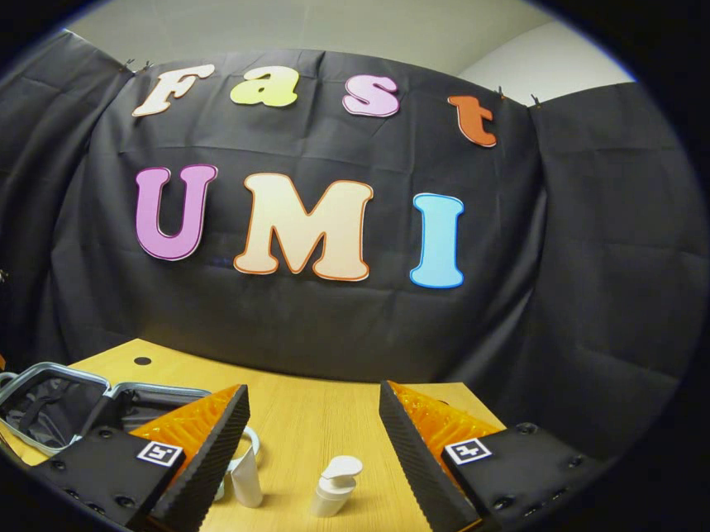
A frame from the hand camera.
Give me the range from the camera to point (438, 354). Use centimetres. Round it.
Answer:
About 76 centimetres.
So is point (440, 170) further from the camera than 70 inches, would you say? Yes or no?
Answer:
No.
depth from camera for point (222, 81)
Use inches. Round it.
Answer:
About 24 inches.
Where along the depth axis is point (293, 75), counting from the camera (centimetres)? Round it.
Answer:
About 67 centimetres.
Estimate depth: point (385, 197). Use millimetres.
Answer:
About 748 millimetres.
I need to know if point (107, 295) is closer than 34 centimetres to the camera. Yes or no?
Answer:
No.
